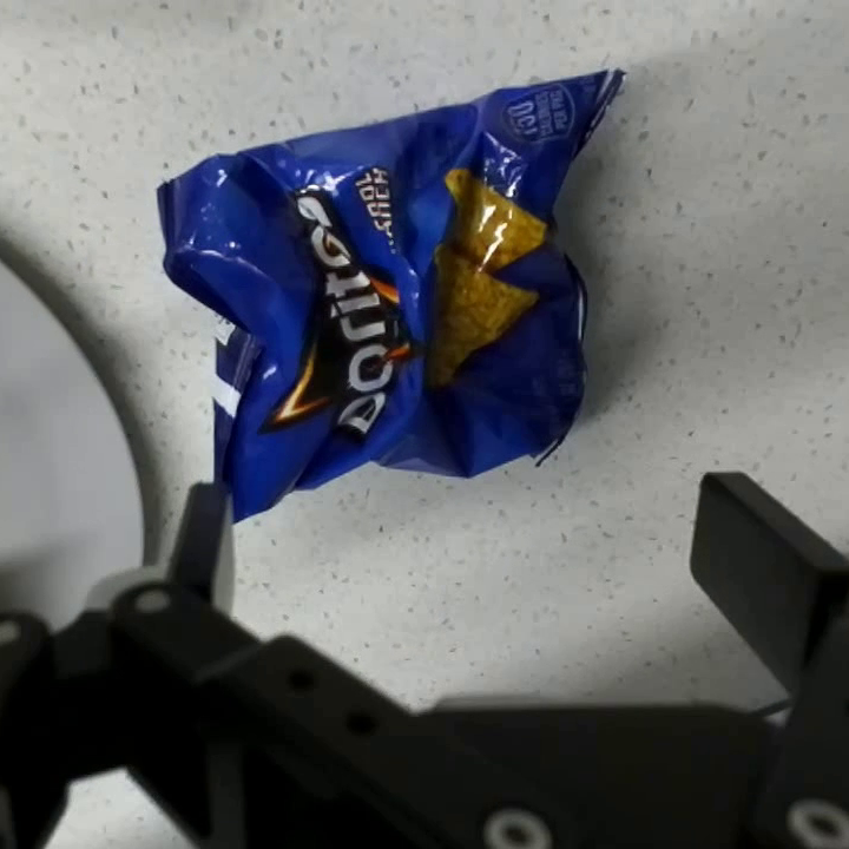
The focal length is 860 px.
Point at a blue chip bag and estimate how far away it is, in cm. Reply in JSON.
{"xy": [360, 239], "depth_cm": 24.9}
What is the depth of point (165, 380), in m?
0.30
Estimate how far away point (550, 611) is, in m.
0.36
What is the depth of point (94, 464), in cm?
30.6
